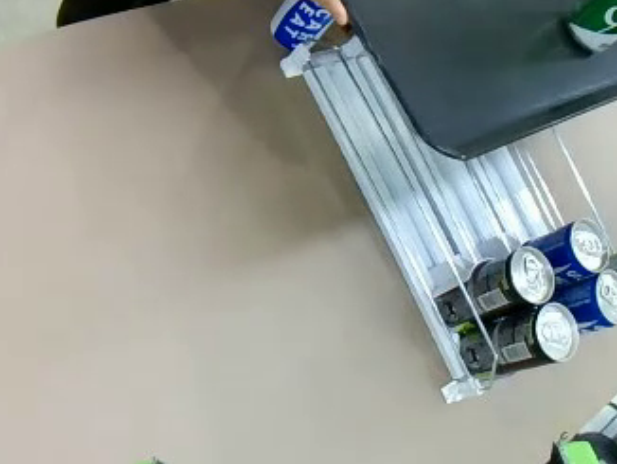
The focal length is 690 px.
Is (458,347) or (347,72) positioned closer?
(458,347)

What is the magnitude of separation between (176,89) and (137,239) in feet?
0.502

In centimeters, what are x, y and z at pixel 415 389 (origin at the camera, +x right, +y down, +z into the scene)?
(10.2, 14.9, 63.5)

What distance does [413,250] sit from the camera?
26.47 inches

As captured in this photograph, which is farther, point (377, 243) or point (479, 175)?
point (479, 175)

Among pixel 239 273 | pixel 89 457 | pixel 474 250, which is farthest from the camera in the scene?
pixel 474 250

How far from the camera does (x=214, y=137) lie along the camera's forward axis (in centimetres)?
62.6

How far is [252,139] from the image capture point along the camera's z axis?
0.644m

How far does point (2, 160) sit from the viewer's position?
1.753 feet

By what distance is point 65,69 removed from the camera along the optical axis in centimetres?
58.3

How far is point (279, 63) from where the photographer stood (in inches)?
26.98

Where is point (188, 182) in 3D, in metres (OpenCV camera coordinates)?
(-0.106, -0.044, 0.601)

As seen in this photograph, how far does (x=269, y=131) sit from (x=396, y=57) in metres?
0.200

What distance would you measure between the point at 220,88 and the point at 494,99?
26.4cm

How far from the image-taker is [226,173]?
621mm

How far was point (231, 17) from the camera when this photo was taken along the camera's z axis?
2.222 feet

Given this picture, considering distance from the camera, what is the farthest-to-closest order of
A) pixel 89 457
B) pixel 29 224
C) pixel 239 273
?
1. pixel 239 273
2. pixel 29 224
3. pixel 89 457

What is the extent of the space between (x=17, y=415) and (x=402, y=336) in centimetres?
35.7

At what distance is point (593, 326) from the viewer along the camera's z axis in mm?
608

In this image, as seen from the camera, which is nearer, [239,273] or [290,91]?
[239,273]

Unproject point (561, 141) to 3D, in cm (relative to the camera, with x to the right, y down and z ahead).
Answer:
(32.6, -12.1, 84.5)

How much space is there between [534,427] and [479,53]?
39.7 centimetres

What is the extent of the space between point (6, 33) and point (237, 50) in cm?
110.3
